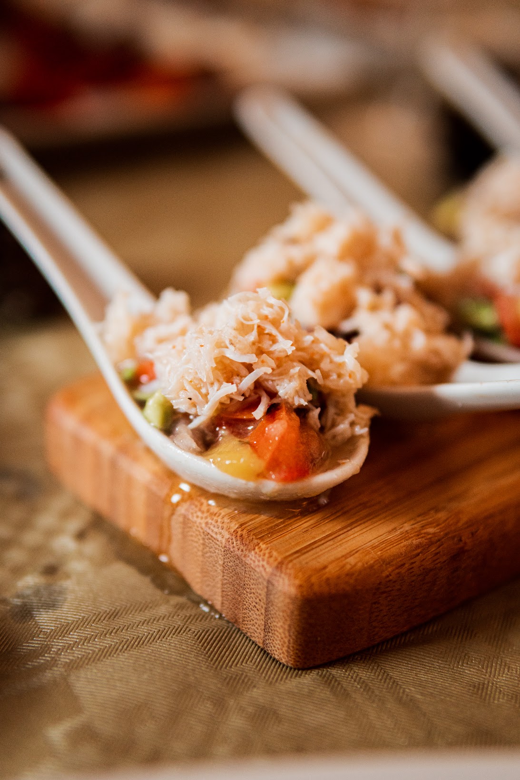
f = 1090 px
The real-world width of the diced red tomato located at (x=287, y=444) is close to 1.2cm.
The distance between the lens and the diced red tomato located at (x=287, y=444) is 17.7cm.
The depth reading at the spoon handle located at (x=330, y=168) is 28.4cm.
